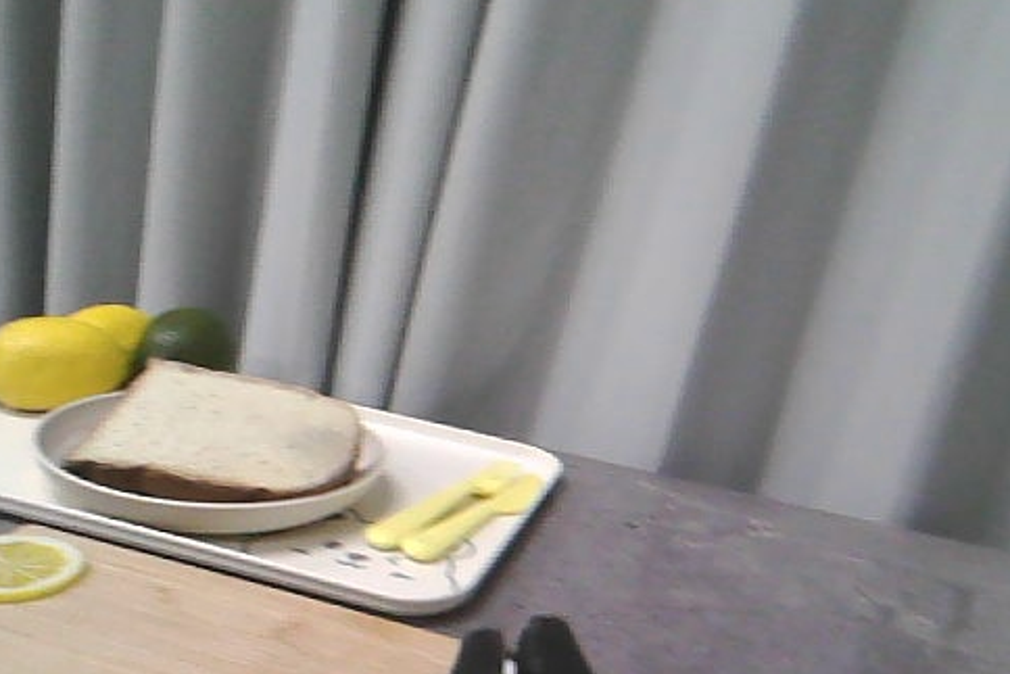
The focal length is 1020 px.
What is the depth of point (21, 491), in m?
0.559
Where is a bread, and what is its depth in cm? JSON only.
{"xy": [190, 432], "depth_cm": 55.9}
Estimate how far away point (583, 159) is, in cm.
77.2
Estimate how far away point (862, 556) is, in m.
0.670
